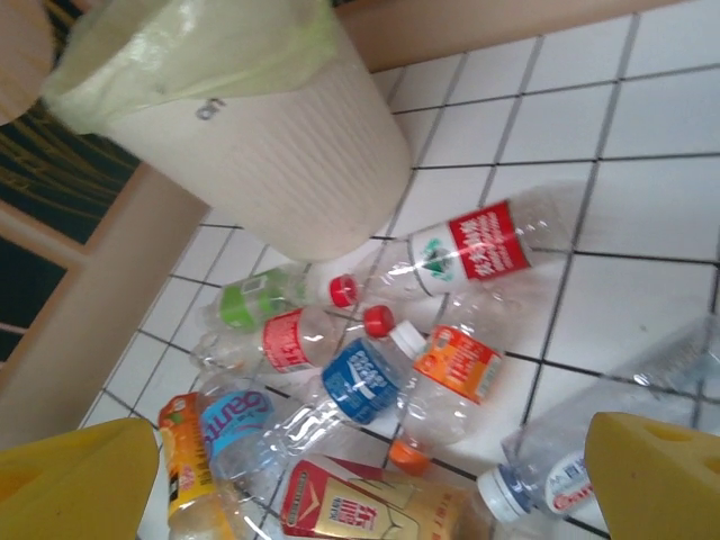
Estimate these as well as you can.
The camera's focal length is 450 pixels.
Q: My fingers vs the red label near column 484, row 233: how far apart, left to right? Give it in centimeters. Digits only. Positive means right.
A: +9.8
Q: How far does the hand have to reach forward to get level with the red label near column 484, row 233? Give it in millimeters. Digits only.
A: 269
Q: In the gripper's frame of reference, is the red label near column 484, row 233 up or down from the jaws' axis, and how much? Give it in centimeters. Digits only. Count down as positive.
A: +5.8
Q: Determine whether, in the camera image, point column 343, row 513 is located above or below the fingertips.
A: below
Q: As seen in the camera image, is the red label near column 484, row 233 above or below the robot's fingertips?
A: above
